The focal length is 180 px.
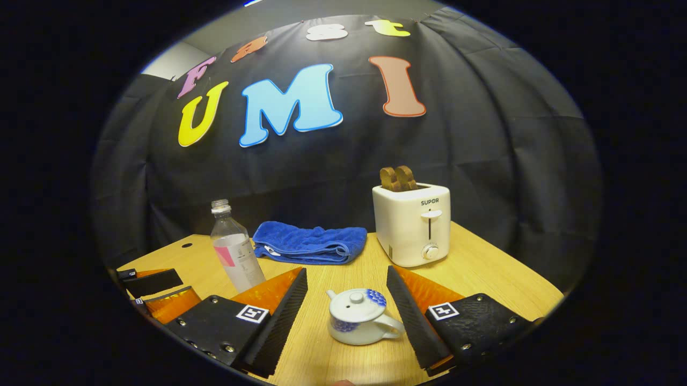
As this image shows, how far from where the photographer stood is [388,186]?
37.7 cm

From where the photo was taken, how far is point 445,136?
466 mm

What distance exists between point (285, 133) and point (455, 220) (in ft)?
2.121

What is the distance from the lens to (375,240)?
47.2 cm

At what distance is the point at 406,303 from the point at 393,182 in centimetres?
29.7

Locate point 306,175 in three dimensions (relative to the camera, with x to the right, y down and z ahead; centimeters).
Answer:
(-11.6, -7.8, 50.6)

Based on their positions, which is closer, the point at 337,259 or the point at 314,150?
the point at 337,259

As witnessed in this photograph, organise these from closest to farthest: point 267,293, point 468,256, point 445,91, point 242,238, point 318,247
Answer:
point 267,293, point 242,238, point 468,256, point 318,247, point 445,91

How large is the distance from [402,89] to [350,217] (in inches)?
20.55

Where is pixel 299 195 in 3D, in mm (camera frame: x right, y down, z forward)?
(-144, -8, 523)

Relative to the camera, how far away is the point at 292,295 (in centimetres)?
9.7

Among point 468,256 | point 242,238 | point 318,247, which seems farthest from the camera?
point 318,247

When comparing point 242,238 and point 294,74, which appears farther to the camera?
point 294,74

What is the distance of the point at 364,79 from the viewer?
43.3cm

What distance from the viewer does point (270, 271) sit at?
34.0cm

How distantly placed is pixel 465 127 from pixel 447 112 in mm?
85

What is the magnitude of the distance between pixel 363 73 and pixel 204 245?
92.7 cm

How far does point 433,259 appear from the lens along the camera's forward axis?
28.7 centimetres

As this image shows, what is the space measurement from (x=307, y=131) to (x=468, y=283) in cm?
57.3

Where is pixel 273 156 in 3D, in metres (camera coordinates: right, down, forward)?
(-0.224, -0.150, 0.494)

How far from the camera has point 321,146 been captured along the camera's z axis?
482 mm

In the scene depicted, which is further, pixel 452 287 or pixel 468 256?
pixel 468 256

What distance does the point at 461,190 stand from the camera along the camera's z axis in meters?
0.475
